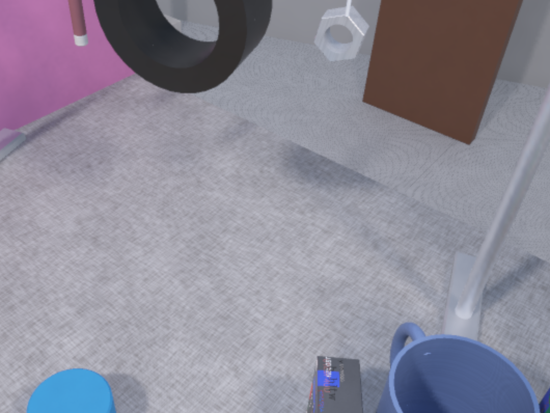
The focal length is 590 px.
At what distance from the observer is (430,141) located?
2.482 meters

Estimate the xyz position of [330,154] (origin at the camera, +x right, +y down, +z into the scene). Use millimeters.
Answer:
(221, -208, 2369)

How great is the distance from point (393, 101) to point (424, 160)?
0.356 meters

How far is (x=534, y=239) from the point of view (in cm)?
205.8

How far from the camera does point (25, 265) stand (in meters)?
0.560

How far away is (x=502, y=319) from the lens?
549 millimetres

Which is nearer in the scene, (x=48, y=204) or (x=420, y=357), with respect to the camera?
(x=420, y=357)

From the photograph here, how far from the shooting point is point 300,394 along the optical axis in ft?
1.554

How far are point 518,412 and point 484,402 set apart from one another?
0.035 m

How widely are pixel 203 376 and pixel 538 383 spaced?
0.914 feet

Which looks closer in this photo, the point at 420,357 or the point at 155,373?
the point at 420,357

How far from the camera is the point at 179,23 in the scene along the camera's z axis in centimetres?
252.2

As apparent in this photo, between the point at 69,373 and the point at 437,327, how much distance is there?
0.318 metres

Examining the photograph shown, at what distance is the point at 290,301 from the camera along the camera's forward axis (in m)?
0.548

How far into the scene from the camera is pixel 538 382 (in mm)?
499

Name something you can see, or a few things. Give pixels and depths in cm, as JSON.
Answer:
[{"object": "mug", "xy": [448, 395], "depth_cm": 43.8}, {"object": "nut", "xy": [330, 44], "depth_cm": 43.1}]

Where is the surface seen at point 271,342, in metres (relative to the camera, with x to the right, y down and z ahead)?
(-0.003, 0.119, 0.511)
